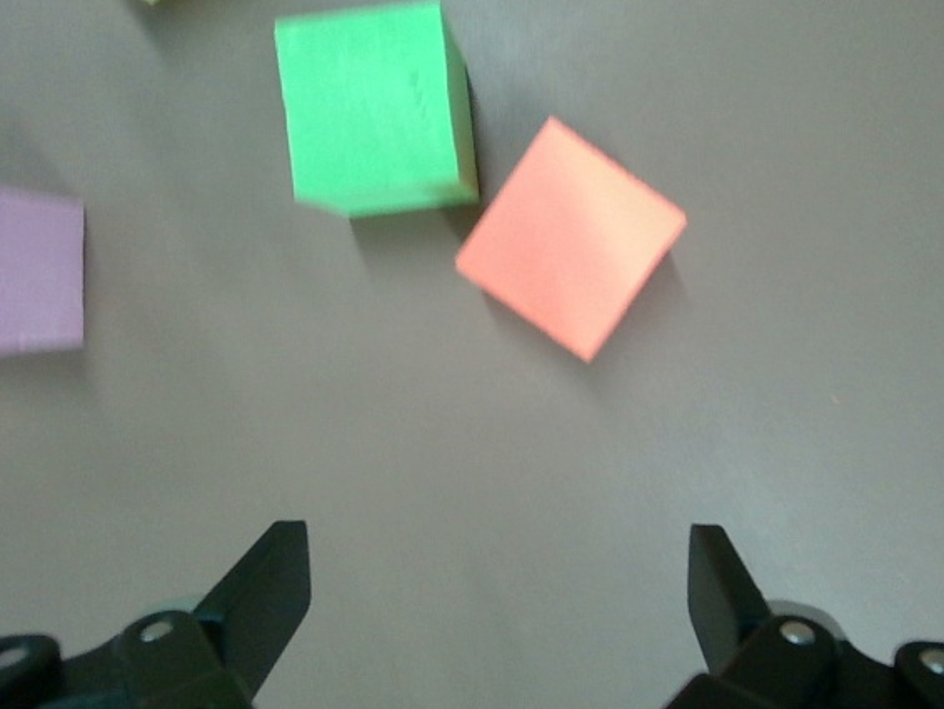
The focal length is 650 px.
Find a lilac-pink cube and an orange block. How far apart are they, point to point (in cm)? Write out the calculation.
Lilac-pink cube: pixel (37, 269), depth ≈ 26.5 cm
Orange block: pixel (571, 236), depth ≈ 22.9 cm
Difference across the image ≈ 21.9 cm
Depth difference = 26.5 - 22.9 = 3.6 cm
Distance = √(difference across the image² + depth difference²) = √(21.9² + 3.6²) = 22.2 cm
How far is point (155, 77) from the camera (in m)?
0.286
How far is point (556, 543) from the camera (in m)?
0.299
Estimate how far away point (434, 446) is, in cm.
29.7
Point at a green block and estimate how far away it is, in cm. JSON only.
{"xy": [371, 107], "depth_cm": 22.8}
